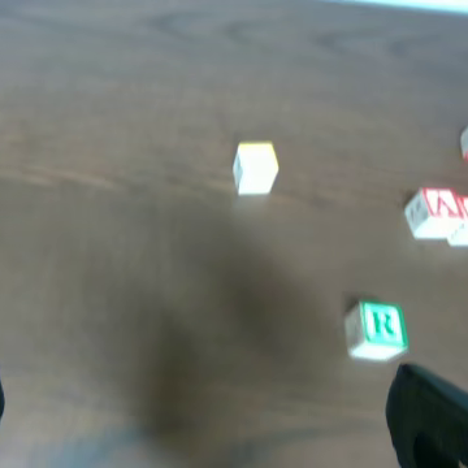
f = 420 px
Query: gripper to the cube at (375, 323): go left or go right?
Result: right
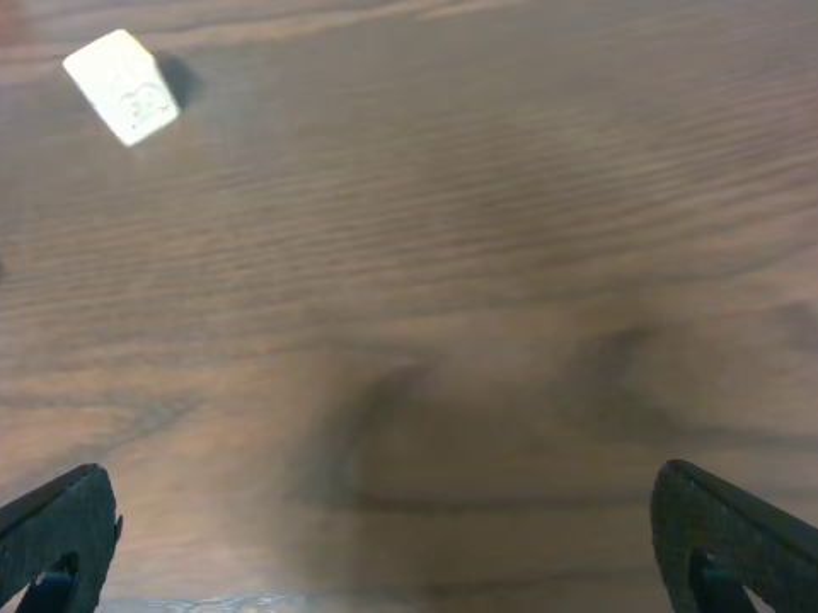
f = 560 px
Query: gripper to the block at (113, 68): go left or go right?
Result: left
